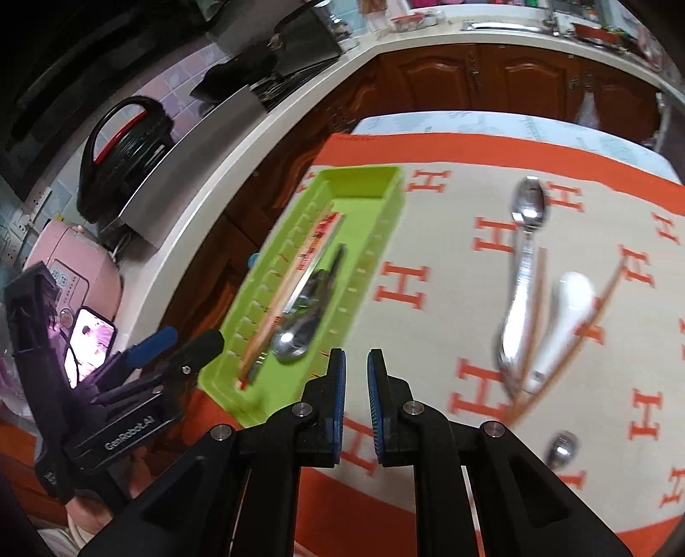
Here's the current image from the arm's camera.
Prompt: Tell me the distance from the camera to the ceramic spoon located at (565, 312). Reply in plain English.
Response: Roughly 0.158 metres.

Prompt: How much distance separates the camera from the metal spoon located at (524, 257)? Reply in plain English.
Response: Roughly 0.208 metres.

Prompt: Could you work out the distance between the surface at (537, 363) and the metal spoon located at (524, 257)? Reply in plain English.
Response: Somewhere around 0.100 metres.

